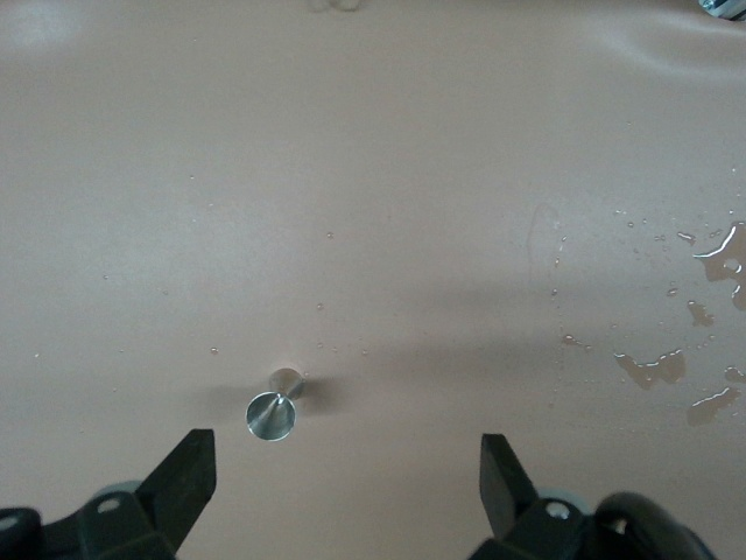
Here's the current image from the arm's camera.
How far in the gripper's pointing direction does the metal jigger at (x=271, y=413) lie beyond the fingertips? about 26.4 cm
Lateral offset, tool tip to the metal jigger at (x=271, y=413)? left: 9.2 cm
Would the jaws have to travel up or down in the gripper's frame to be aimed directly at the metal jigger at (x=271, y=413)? down
